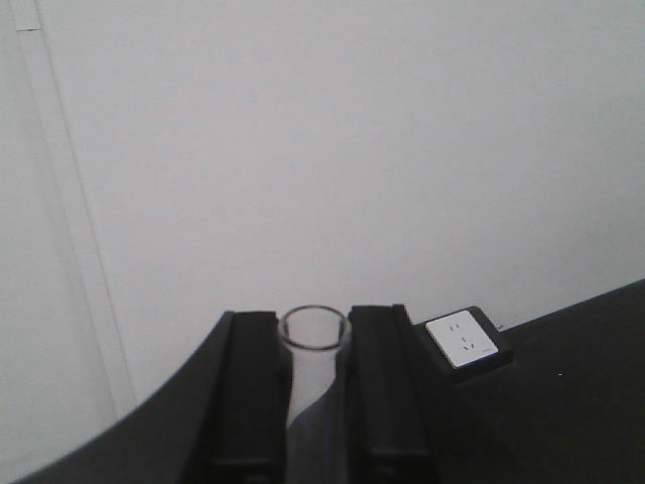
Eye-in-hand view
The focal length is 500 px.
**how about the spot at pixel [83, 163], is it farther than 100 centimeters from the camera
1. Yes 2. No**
2. No

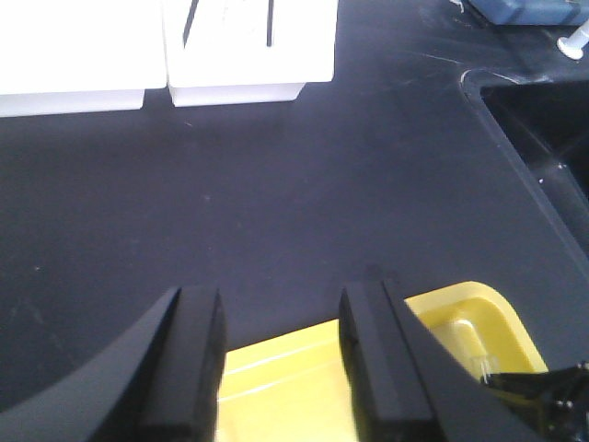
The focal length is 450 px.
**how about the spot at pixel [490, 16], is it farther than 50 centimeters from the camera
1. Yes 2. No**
1. Yes

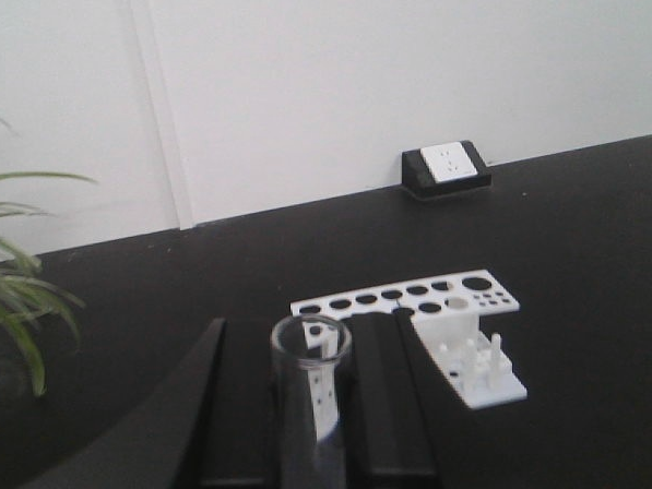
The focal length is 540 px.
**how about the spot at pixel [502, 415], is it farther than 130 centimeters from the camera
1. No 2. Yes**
1. No

